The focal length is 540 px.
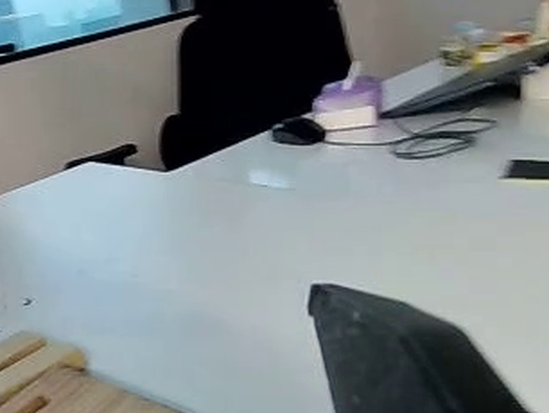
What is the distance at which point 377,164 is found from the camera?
778 mm

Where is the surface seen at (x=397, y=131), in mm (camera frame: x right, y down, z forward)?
(182, -111, 912)

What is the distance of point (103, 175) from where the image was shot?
942 millimetres

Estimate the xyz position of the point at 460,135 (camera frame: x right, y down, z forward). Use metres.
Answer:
(0.248, -0.093, 0.834)

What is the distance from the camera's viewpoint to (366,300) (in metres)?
0.09

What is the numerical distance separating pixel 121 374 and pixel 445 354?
361 millimetres

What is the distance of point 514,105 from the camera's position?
3.074 ft

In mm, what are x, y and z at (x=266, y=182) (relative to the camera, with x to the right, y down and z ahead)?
(-13, -33, 782)

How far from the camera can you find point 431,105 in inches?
37.69

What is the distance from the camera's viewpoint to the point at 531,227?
0.55 m

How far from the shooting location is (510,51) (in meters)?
1.16

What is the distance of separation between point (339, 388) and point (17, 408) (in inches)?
12.63

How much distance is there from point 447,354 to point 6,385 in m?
0.37

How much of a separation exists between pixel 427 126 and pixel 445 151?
0.13 m

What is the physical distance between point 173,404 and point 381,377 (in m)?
0.30

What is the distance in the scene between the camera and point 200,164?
35.91 inches

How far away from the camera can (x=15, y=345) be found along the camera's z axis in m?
0.41

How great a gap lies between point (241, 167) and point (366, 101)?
9.34 inches
